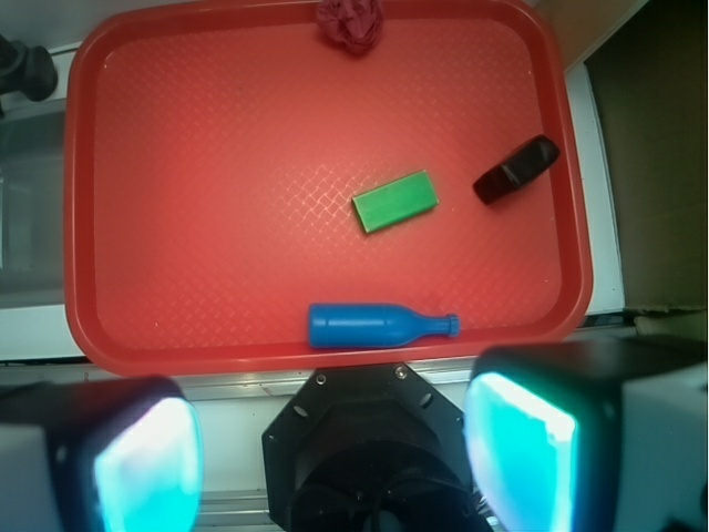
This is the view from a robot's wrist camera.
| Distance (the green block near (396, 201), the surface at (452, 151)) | 6.7 centimetres |
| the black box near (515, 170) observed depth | 25.3 centimetres |
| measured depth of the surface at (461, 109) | 29.9 centimetres |
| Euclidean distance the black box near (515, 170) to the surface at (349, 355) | 17.7 centimetres |
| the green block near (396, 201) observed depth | 28.2 centimetres |
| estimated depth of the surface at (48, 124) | 29.0 centimetres |
